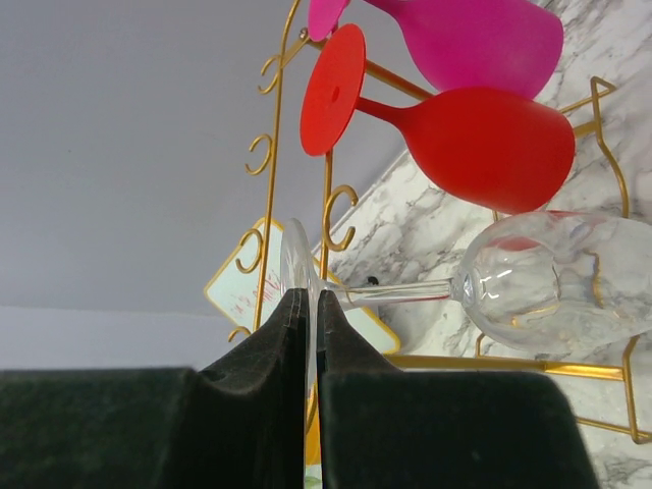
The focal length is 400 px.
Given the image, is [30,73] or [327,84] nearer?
[327,84]

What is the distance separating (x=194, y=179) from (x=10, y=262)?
16.49 inches

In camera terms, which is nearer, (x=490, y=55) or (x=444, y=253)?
(x=490, y=55)

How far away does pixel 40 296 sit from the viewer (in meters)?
0.88

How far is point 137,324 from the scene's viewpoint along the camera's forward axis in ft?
3.37

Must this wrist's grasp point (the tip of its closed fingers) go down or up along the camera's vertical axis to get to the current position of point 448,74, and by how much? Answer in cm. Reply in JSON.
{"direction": "up", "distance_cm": 14.8}

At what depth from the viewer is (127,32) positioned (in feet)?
1.48

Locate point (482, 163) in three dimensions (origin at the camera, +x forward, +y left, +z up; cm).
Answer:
(27.4, -10.6, 5.8)

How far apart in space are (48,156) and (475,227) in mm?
613

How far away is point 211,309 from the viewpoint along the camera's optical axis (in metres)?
1.10

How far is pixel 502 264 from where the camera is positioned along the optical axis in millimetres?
170

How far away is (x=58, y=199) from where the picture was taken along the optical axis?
64.1 cm

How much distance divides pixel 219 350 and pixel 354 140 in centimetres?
72.0

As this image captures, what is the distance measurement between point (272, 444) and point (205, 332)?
1.11 meters

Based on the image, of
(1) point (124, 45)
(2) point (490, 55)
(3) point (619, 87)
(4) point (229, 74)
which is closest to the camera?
(2) point (490, 55)

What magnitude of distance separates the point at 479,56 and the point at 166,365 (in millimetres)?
996

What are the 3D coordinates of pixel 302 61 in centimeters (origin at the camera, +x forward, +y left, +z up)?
(53.8, 3.7, 25.2)

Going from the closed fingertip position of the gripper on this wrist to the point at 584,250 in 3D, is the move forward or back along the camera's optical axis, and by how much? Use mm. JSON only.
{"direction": "forward", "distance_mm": 24}

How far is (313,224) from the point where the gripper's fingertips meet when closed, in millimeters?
714

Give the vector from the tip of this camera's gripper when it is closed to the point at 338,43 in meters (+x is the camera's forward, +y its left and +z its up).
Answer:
(0.085, -0.012, 0.140)

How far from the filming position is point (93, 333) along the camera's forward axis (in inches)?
37.86

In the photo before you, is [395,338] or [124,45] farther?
[395,338]

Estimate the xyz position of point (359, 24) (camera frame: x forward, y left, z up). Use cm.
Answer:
(51.2, -3.9, 28.7)

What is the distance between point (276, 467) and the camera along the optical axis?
0.253 feet

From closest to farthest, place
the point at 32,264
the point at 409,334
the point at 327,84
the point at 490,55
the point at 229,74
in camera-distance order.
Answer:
the point at 327,84, the point at 490,55, the point at 229,74, the point at 409,334, the point at 32,264

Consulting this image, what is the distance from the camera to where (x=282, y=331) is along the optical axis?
10.0 cm

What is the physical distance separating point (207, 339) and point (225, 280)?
0.44 m
